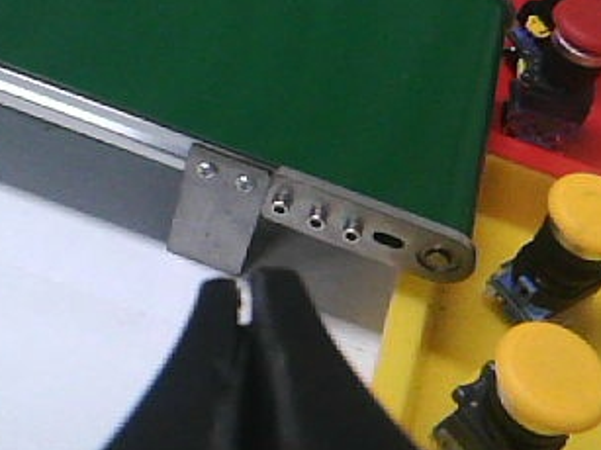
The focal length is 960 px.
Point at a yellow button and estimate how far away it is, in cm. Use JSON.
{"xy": [551, 374], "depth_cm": 31.0}
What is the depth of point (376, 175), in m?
0.365
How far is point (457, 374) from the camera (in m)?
0.390
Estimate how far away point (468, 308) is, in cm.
41.4
